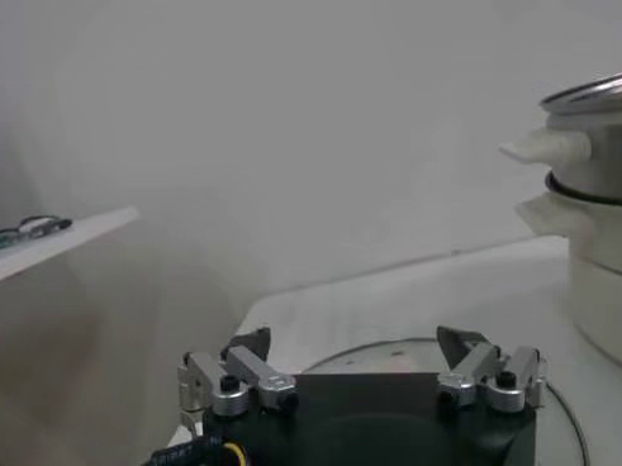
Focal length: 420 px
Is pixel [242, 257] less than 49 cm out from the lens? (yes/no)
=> No
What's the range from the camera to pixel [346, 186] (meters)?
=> ~0.659 m
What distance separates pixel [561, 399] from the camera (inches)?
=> ~12.3 in
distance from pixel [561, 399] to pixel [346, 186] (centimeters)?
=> ~42.6 cm
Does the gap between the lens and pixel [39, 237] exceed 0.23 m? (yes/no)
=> Yes
